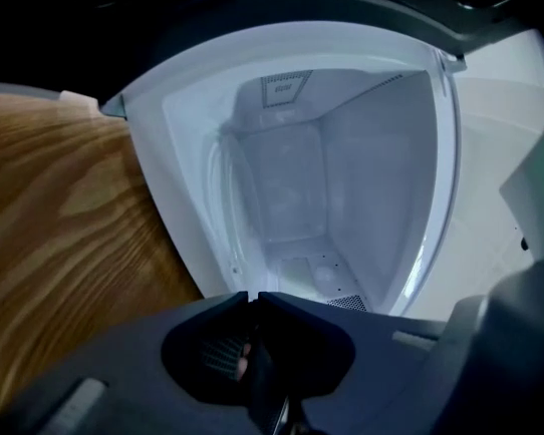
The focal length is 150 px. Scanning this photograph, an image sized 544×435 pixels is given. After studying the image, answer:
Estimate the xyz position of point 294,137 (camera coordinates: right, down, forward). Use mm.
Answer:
(50, -166, 294)

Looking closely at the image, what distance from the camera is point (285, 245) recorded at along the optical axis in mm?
365

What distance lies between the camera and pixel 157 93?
0.05 metres

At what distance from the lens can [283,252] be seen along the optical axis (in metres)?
0.34

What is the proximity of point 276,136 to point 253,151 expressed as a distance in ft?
0.19

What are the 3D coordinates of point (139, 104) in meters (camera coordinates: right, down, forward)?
(-0.068, -0.061, 0.050)

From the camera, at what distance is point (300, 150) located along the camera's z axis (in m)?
0.30

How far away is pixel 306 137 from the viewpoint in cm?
29.4

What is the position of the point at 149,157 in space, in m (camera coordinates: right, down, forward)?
(-0.067, -0.034, 0.064)

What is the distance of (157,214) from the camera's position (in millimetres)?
97

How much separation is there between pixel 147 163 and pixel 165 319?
0.277 ft

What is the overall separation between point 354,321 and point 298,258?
269mm

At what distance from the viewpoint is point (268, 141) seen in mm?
297

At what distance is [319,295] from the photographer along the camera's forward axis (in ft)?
0.78

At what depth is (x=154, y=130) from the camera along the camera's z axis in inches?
2.33
